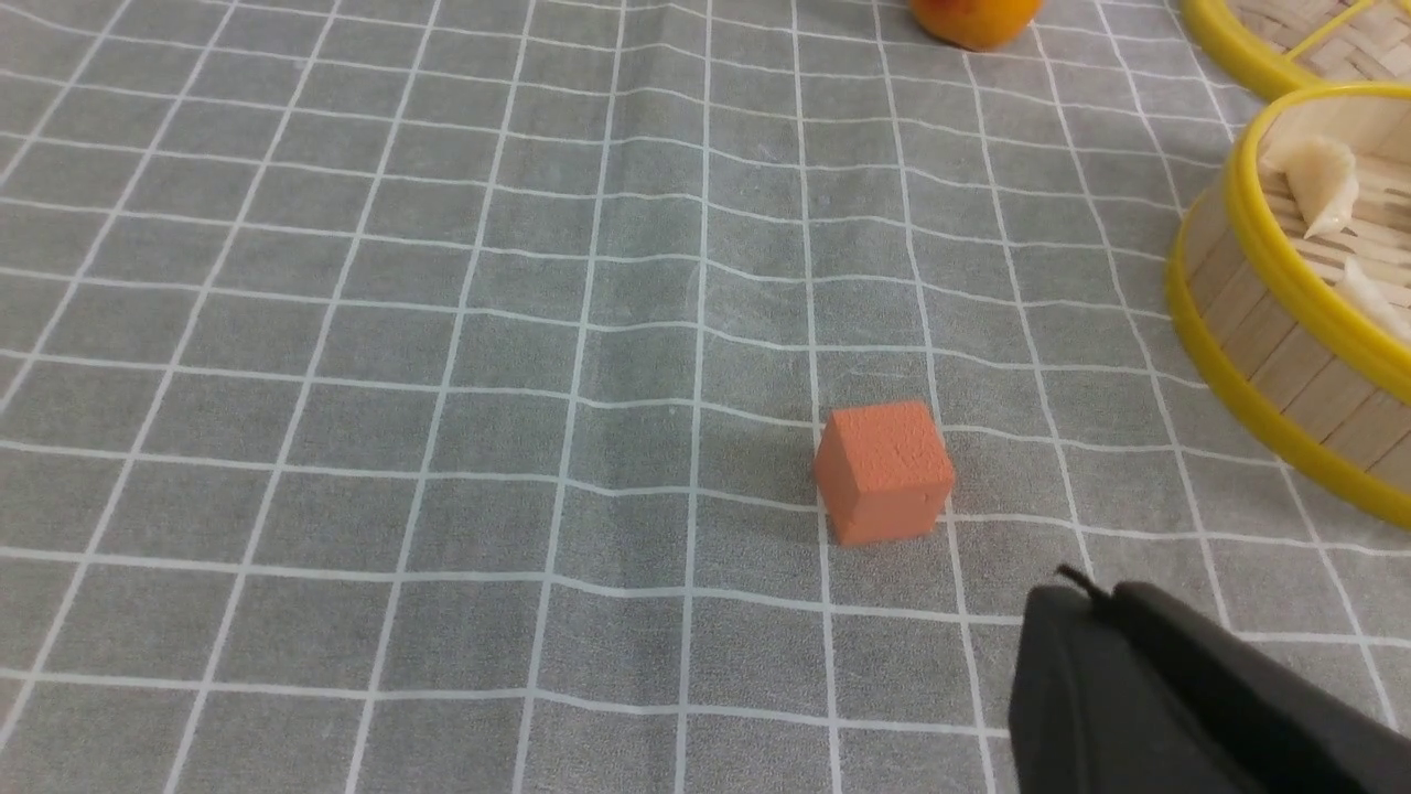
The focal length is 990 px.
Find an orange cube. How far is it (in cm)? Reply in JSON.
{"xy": [884, 472], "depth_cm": 33.6}
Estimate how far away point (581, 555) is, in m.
0.339
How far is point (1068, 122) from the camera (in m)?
0.535
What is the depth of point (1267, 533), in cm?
38.3
